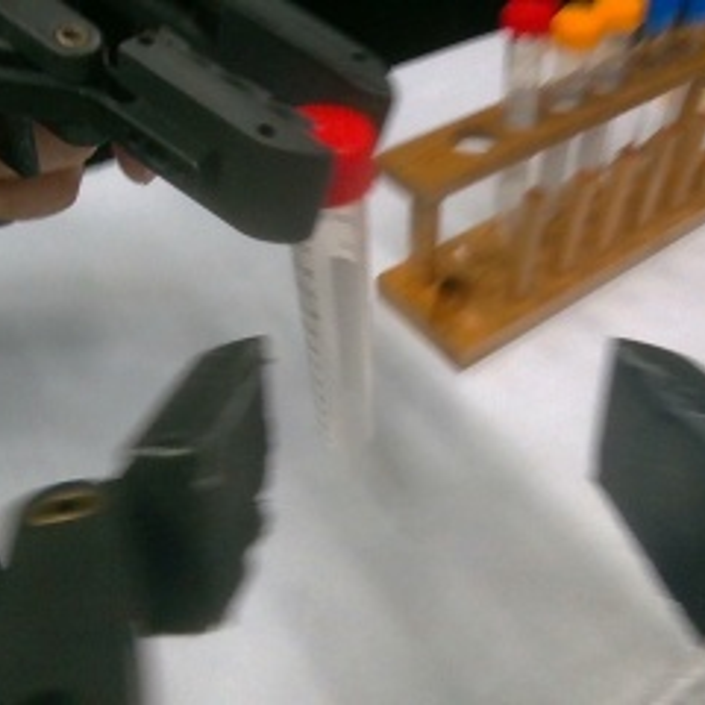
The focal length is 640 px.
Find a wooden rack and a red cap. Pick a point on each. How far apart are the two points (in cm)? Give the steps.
Wooden rack: pixel (483, 283), depth ≈ 32.2 cm
Red cap: pixel (345, 130), depth ≈ 12.0 cm
Offset across the image ≈ 6.1 cm
Depth offset = 32.2 − 12.0 = 20.2 cm
Total distance = √(offset across the image² + depth offset²) = √(6.1² + 20.2²) = 21.1 cm
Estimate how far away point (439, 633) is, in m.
0.221
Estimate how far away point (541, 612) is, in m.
0.225
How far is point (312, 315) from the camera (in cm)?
15.5
